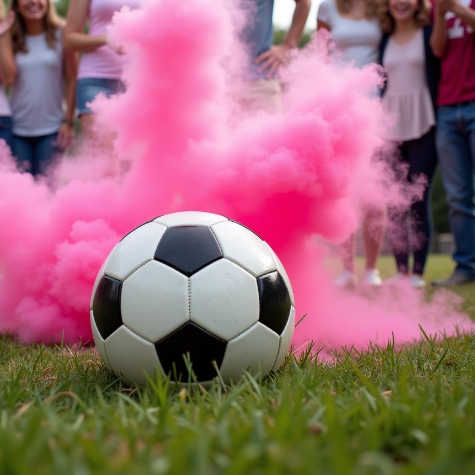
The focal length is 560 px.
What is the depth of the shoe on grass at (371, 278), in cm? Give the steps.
Opposite edges: (363, 279), (381, 279)
Physical size ≈ 15.7 cm
Apparent size = 381 - 363 = 18 px
Depth = focal length × physical size / apparent size = 560 × 15.7 / 18 = 488.4 cm
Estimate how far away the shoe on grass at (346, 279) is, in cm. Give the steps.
Opposite edges: (334, 281), (356, 281)
Physical size ≈ 18.9 cm
Apparent size = 356 - 334 = 22 px
Depth = focal length × physical size / apparent size = 560 × 18.9 / 22 = 481.1 cm
